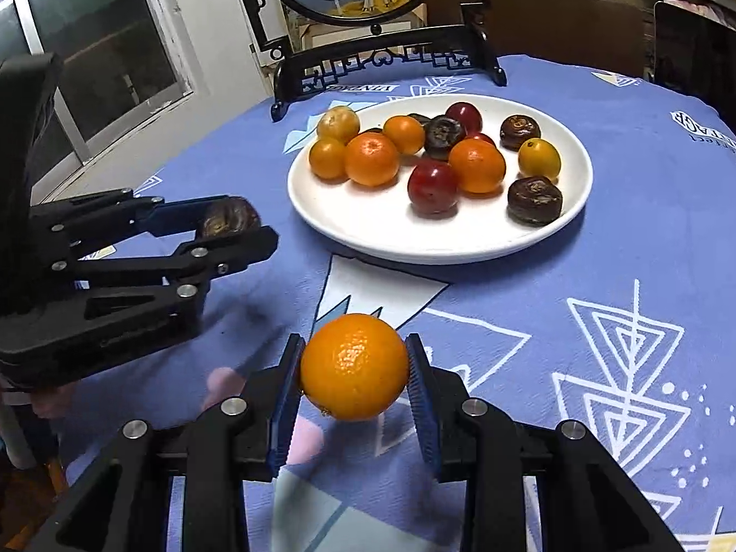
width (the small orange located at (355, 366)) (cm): 3.6
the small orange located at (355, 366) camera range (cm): 9.8
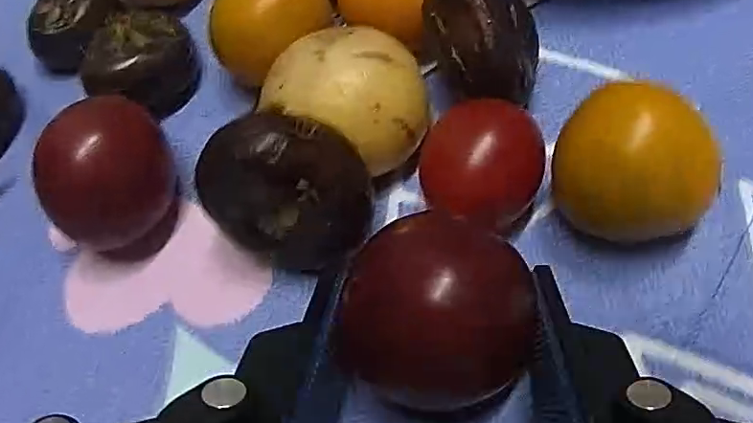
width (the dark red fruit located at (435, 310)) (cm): 3.6
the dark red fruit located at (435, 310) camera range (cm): 9.5
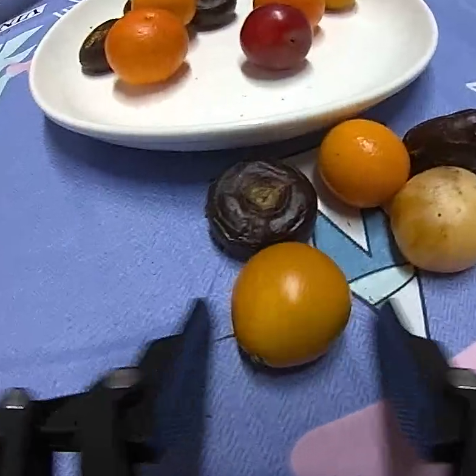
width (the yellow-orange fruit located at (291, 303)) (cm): 3.6
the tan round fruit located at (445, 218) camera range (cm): 11.8
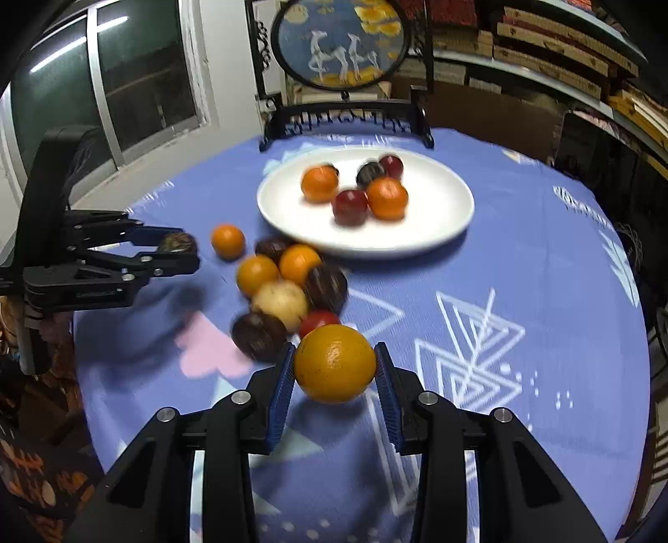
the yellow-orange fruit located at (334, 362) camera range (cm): 9.8
